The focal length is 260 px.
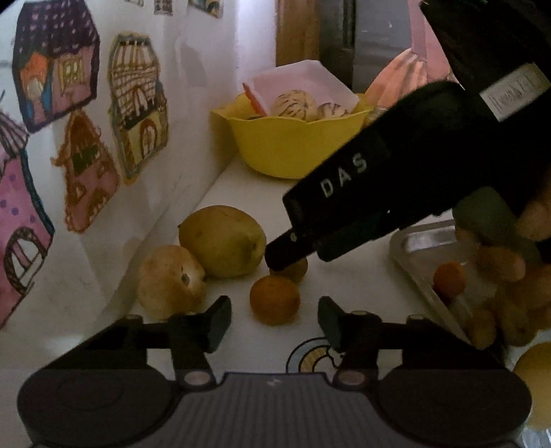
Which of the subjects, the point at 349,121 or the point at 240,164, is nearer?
the point at 349,121

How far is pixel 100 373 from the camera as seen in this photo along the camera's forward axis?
5.0cm

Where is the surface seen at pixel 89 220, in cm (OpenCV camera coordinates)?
(-9.6, -0.3, 11.2)

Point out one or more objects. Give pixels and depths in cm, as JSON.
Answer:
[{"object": "metal tray", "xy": [419, 242], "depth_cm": 23.0}, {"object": "small orange fruit", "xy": [274, 299], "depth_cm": 15.5}]

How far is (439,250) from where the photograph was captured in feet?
0.747

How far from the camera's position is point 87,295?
4.25 inches

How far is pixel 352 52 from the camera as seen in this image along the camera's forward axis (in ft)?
1.765

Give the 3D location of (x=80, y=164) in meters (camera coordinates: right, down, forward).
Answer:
(-0.095, -0.030, 0.100)

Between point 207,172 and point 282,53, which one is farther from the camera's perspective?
point 282,53

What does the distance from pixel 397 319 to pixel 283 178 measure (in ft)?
0.743

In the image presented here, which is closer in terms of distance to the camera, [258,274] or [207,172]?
[258,274]

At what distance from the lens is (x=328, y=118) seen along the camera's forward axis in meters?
0.282

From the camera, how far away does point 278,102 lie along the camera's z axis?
0.269m

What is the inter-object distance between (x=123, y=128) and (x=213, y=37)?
23.9 centimetres

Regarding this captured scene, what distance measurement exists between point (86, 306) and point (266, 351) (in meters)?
0.107

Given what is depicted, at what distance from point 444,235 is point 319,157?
169 millimetres

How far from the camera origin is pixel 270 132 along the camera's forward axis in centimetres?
27.8

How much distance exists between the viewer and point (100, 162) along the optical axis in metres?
0.117
